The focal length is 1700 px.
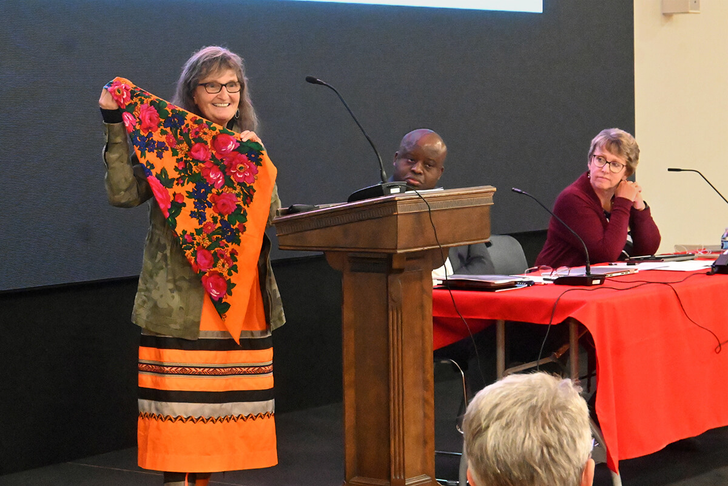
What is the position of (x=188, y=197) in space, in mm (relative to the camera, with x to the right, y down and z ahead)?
(-492, -128, 4762)

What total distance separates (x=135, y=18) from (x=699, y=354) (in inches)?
109

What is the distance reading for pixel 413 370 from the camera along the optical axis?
477 centimetres

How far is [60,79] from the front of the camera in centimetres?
672

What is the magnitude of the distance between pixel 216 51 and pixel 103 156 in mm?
519

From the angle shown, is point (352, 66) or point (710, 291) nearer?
point (710, 291)

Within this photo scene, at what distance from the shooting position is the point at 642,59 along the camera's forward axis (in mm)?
12055

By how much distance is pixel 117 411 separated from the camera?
7.24 metres

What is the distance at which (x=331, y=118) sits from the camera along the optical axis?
8523 millimetres

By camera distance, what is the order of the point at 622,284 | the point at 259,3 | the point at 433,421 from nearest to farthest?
the point at 433,421
the point at 622,284
the point at 259,3

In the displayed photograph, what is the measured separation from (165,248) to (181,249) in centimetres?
5

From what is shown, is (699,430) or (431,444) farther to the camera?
(699,430)

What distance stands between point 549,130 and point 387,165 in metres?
2.01

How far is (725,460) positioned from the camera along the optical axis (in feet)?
21.9

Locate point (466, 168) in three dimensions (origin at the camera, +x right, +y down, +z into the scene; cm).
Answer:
(59, -42, 970)

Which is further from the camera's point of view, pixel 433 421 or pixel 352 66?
pixel 352 66

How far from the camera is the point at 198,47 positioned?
7.51 metres

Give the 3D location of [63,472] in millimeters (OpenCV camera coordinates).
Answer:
(-1175, 895, 6645)

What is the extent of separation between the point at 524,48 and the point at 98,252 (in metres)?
4.11

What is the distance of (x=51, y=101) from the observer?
264 inches

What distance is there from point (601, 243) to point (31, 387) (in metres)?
2.64

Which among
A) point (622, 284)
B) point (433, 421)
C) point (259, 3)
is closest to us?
point (433, 421)

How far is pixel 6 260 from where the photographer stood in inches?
256
